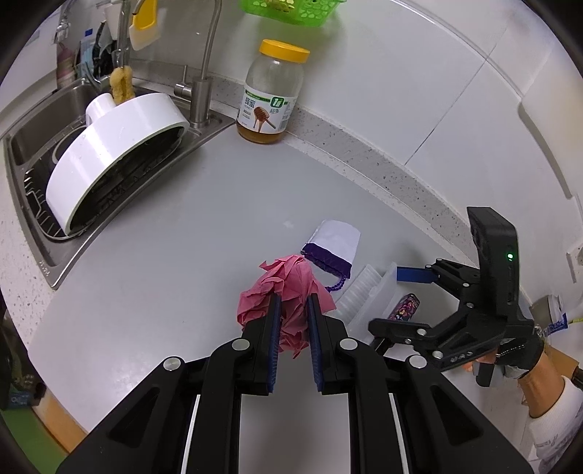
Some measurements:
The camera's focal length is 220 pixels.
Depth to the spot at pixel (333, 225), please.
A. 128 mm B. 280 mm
B.

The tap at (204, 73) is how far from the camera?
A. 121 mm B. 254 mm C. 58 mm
B.

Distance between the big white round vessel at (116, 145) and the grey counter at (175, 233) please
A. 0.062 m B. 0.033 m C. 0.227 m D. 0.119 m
D.

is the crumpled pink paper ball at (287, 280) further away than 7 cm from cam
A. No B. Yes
B.

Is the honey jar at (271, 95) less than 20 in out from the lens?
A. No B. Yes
B.

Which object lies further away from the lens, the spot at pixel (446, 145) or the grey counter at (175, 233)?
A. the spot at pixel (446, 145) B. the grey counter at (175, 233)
A.

